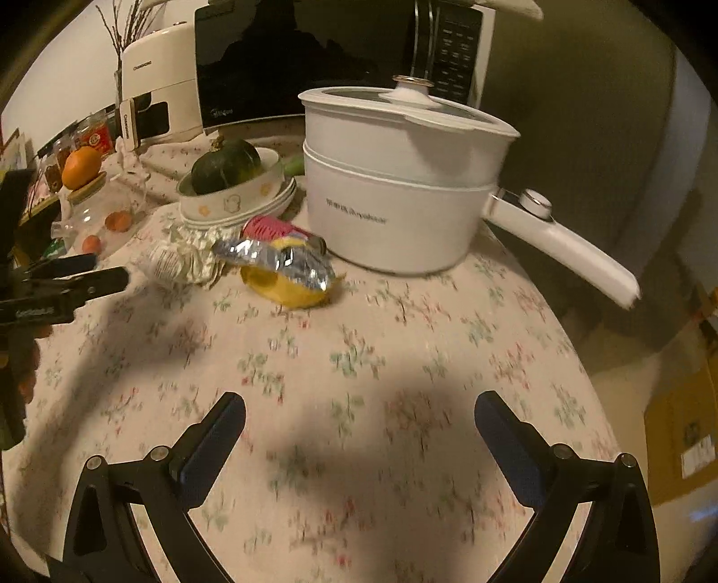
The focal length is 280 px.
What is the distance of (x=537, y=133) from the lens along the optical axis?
37.8 cm

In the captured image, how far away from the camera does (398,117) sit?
161 millimetres

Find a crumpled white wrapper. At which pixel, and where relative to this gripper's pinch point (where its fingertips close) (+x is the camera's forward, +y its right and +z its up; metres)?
(188, 256), offset (0.122, -0.186, 0.100)

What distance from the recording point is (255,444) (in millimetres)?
180

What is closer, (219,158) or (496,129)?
(496,129)

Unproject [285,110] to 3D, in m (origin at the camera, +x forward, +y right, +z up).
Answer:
(0.335, -0.119, 0.322)

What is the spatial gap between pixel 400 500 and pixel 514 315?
9.02 inches

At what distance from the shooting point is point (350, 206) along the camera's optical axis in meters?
0.241

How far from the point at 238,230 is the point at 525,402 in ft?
1.191

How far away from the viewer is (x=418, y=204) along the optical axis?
223 millimetres

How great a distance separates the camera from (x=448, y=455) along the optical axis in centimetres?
18.3

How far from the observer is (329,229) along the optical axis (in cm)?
28.1

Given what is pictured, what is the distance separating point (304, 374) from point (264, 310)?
0.268ft

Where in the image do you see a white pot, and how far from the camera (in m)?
(395, 193), 0.217 m

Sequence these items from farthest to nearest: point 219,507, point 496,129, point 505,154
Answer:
point 505,154, point 496,129, point 219,507

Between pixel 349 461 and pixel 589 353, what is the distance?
457 millimetres

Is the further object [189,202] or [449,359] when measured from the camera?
[189,202]

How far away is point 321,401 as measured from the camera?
8.15 inches

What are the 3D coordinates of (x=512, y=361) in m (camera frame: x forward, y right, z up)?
(0.241, 0.149, -0.046)

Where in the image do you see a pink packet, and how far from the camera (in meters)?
(269,227), 0.265 meters

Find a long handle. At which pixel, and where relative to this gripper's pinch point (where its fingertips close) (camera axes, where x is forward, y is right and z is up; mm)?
(565, 247), offset (92, 209, 106)

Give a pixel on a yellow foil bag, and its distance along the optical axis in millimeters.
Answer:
(291, 274), 229 millimeters
